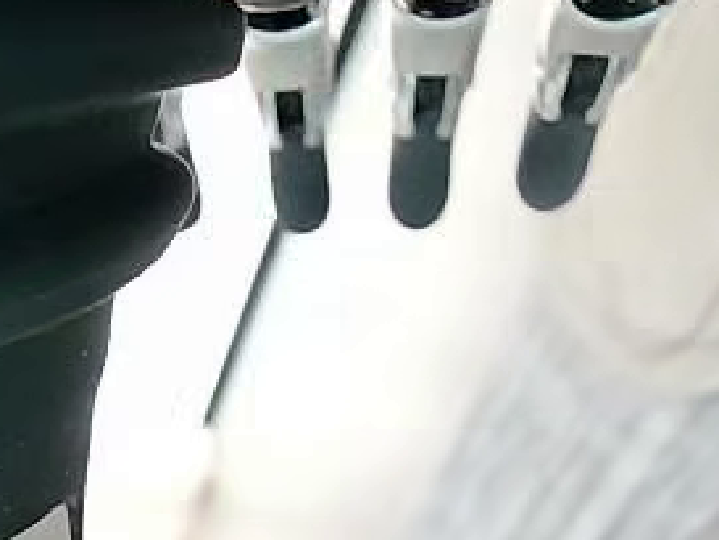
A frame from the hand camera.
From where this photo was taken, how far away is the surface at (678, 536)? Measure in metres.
0.808
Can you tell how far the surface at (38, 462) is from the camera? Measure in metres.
0.062
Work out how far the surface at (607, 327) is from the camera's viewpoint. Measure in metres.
0.970
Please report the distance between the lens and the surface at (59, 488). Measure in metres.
0.065
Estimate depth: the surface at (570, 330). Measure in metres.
1.026
